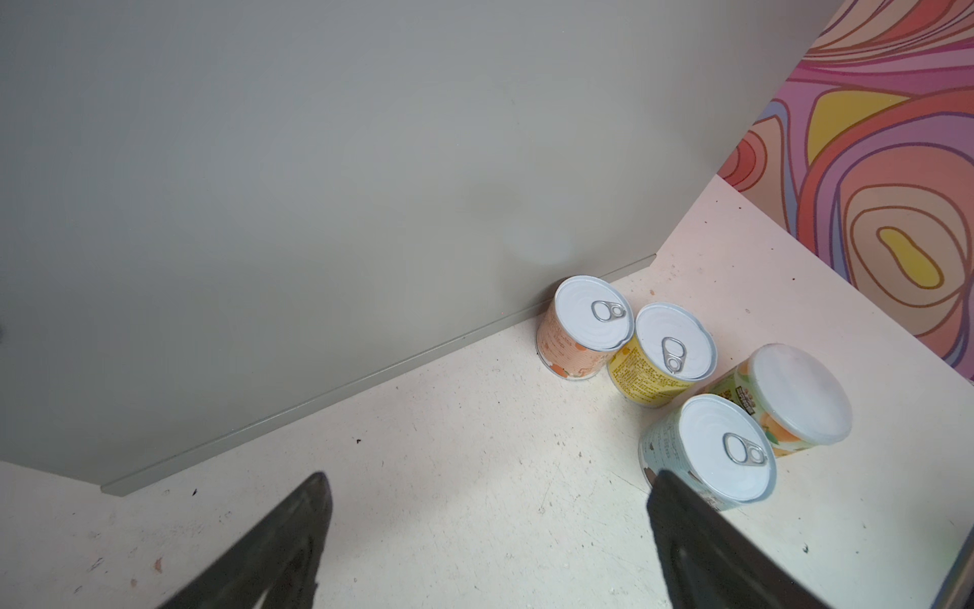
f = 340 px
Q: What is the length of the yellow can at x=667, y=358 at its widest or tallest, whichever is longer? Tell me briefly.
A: The longest visible dimension of the yellow can at x=667, y=358 is 3.7 in.
